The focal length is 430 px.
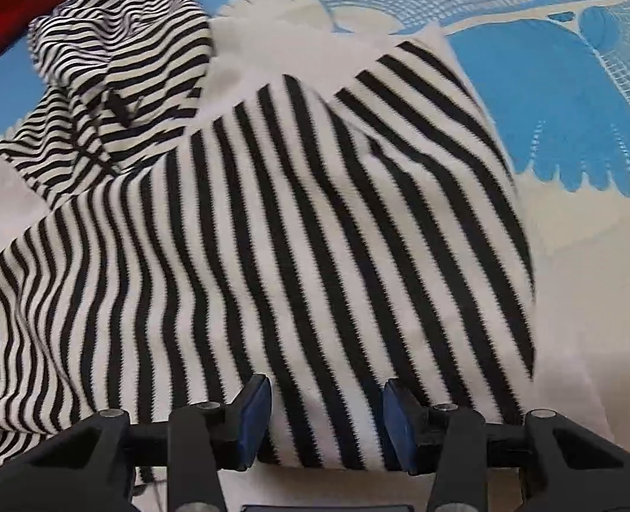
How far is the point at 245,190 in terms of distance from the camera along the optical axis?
207mm

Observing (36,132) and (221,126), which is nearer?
(221,126)

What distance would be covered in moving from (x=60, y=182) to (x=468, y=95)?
291 mm

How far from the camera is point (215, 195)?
8.26 inches

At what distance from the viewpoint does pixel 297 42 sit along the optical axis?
27.9 cm

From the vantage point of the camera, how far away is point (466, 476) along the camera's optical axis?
64 millimetres

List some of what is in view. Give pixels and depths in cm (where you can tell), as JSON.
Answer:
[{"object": "striped garment", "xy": [237, 241]}, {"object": "blue bedspread", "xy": [596, 83], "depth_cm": 20.8}]

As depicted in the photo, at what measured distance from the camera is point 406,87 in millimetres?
216

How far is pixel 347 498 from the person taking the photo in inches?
5.96

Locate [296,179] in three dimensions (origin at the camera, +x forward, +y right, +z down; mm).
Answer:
(202, -9, -35)

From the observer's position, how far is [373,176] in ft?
0.62

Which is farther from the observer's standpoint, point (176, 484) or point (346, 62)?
point (346, 62)

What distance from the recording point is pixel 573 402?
14.4 cm

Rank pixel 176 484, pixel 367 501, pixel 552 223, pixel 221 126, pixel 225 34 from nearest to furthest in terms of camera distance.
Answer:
pixel 176 484 → pixel 367 501 → pixel 552 223 → pixel 221 126 → pixel 225 34

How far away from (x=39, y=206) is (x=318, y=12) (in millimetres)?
266

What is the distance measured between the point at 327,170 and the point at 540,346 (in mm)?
120

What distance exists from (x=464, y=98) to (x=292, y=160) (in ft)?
0.30

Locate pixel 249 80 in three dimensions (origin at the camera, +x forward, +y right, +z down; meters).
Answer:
(0.280, -0.044, -0.120)
